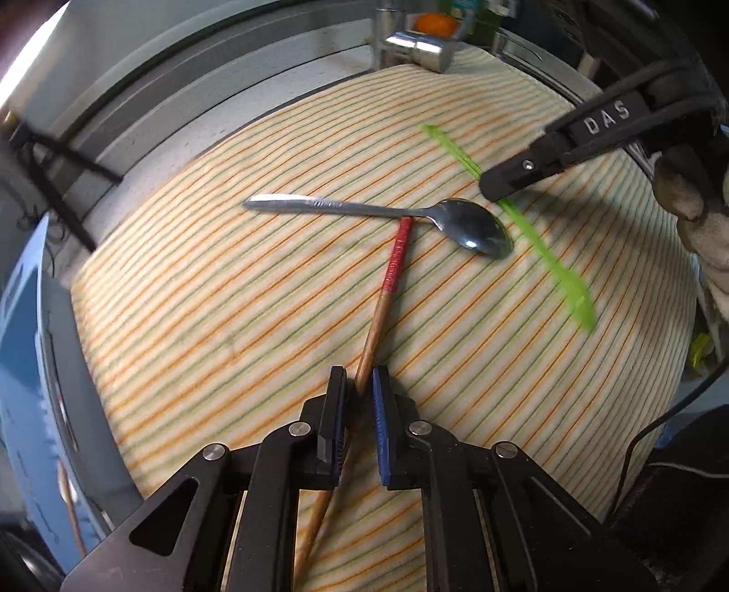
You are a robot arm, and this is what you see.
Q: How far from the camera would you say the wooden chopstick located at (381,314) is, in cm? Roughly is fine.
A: About 13 centimeters
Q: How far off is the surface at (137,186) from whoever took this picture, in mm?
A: About 231 millimeters
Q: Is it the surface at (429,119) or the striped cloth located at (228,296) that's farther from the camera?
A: The surface at (429,119)
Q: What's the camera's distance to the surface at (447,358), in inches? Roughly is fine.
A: About 5 inches
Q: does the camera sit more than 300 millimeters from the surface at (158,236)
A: Nope
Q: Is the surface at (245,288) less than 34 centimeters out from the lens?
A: Yep
